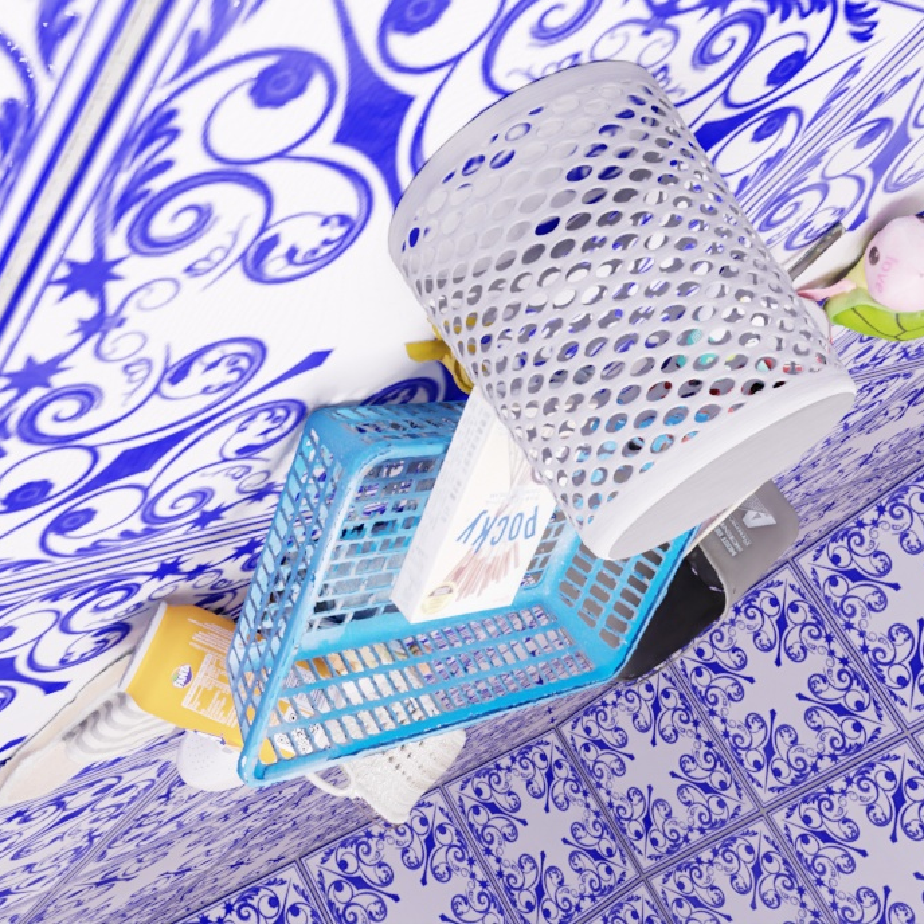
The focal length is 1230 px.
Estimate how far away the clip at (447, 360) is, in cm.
71.2
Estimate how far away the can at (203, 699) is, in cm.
86.2
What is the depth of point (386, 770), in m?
1.256
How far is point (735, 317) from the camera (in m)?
0.885
